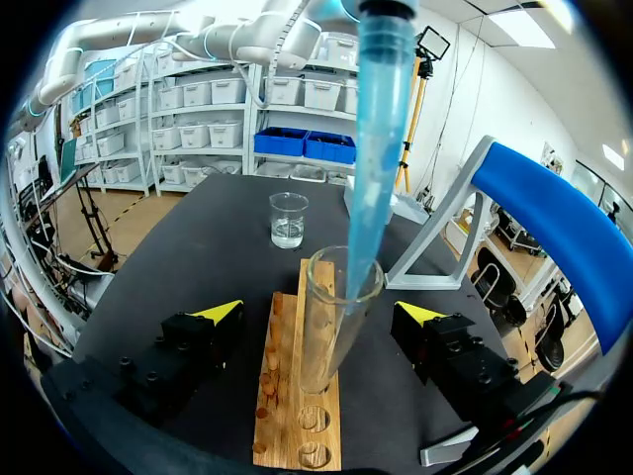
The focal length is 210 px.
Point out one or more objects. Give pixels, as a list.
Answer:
- glass test tube (332, 327)
- wooden rack (297, 415)

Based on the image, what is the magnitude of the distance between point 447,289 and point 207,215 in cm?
52.1

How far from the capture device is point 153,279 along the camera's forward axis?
0.251 m

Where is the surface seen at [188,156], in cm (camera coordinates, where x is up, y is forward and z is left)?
(84.7, 191.6, 150.1)

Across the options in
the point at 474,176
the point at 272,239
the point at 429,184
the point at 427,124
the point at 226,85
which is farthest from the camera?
the point at 429,184

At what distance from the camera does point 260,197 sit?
513 millimetres

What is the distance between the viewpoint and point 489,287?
80.5 centimetres

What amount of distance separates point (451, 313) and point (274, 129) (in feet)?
7.056

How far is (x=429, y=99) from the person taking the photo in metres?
1.753

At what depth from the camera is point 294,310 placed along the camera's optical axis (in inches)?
9.67

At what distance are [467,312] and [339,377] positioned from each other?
0.258 m

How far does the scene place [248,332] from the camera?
0.749 feet

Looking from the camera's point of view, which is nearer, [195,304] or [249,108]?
[195,304]

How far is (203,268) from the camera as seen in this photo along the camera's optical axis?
297mm

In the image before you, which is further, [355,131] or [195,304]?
[355,131]

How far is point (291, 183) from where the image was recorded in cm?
60.8

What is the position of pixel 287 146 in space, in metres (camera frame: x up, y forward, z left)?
(0.687, 1.587, 0.271)

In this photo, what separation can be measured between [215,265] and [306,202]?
0.187 m
